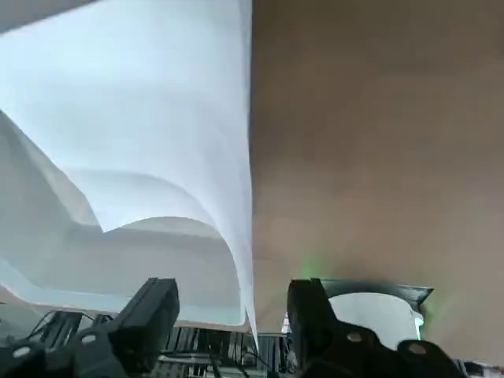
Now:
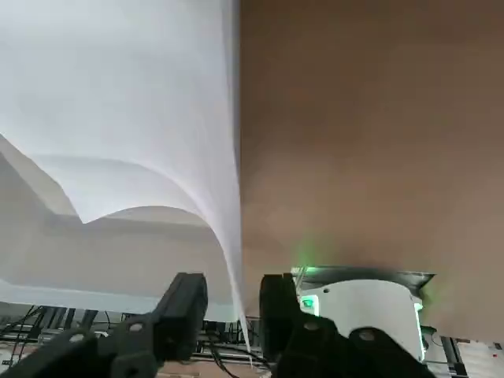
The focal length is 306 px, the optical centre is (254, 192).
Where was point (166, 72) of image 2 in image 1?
[190, 99]
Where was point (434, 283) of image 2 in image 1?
[433, 298]
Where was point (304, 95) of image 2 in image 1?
[307, 120]
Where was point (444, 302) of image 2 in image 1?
[445, 318]
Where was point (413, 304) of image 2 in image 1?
[414, 319]
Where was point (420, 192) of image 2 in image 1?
[414, 207]
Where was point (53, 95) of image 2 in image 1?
[91, 117]
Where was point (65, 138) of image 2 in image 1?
[97, 154]
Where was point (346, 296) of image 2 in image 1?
[348, 308]
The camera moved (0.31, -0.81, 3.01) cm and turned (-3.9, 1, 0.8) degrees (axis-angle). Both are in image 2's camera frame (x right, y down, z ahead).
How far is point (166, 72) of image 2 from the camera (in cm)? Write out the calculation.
In image 1: (190, 99)
Lens distortion: small
With the camera's turn undone = (190, 99) rotated by (3.9, -1, -0.8) degrees = (181, 76)
Shift in x = 181 − 166 = 15 px
Pixels from centre = 181 − 254 = -73 px
Depth = (focal length × move right − pixels from centre × move ahead) ÷ shift = (306 × 0.31 − (-73) × 3.01) ÷ 15 = (94.86 − (-219.73)) ÷ 15 = 314.59 ÷ 15 = 21.0 cm
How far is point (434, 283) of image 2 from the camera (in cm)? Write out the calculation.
In image 1: (433, 298)
Lens distortion: small
With the camera's turn undone = (433, 298) rotated by (3.9, -1, -0.8) degrees = (424, 272)
Shift in y = 272 − 283 = -11 px
Pixels from centre = 272 − 192 = 80 px
Depth = (focal length × move down − pixels from centre × move ahead) ÷ shift = (306 × (-0.81) − 80 × 3.01) ÷ (-11) = (-247.86 − 240.8) ÷ (-11) = -488.66 ÷ (-11) = 44.4 cm
